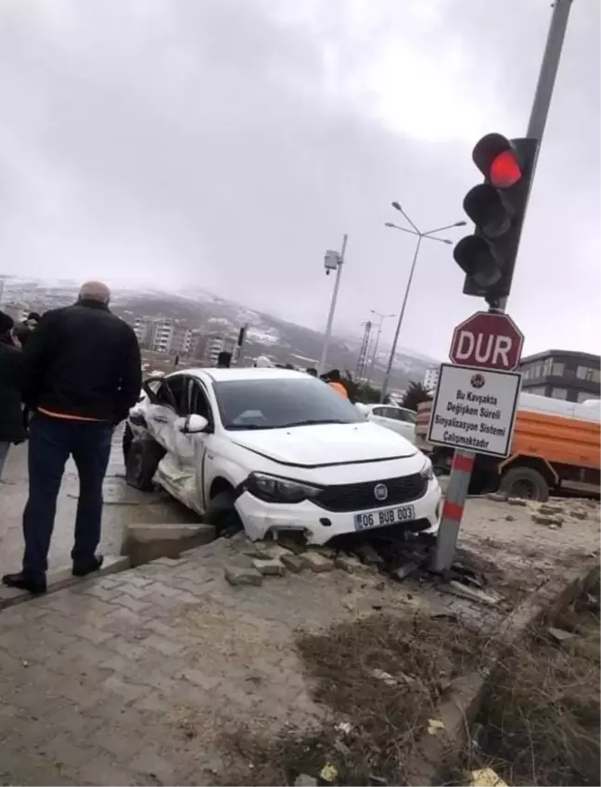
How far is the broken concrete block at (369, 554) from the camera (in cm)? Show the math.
Edges: (361, 545), (379, 565)
Actual size ≈ 20.1 cm
Apparent size = √((379 - 361)² + (565 - 545)²) = 27 px
Focal length ≈ 720 px
Distance from the camera = focal length · actual size / apparent size = 720 · 20.1 / 27 = 536.0 cm
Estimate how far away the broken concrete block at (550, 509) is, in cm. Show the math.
Edges: (537, 508), (563, 509)
Actual size ≈ 38.5 cm
Apparent size = √((563 - 537)² + (509 - 508)²) = 26 px
Distance from the camera = focal length · actual size / apparent size = 720 · 38.5 / 26 = 1066.2 cm
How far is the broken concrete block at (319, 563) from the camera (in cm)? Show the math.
Edges: (300, 554), (331, 569)
Actual size ≈ 24.6 cm
Apparent size = √((331 - 300)² + (569 - 554)²) = 34 px
Distance from the camera = focal length · actual size / apparent size = 720 · 24.6 / 34 = 520.9 cm
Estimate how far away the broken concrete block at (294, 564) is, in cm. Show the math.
Edges: (280, 561), (303, 561)
Actual size ≈ 15.8 cm
Apparent size = 303 - 280 = 23 px
Distance from the camera = focal length · actual size / apparent size = 720 · 15.8 / 23 = 494.6 cm
